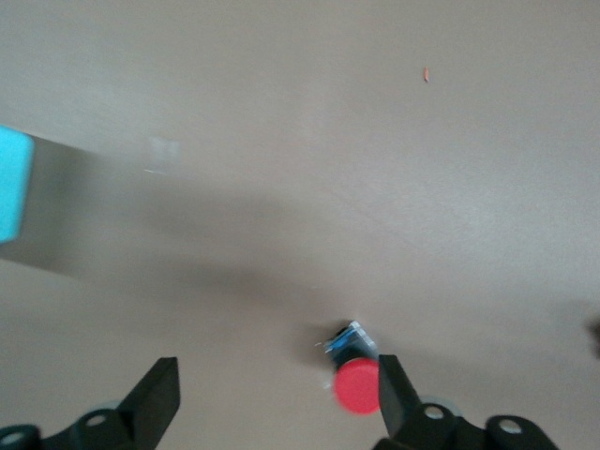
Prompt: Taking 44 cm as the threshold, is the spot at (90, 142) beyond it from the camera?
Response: No.

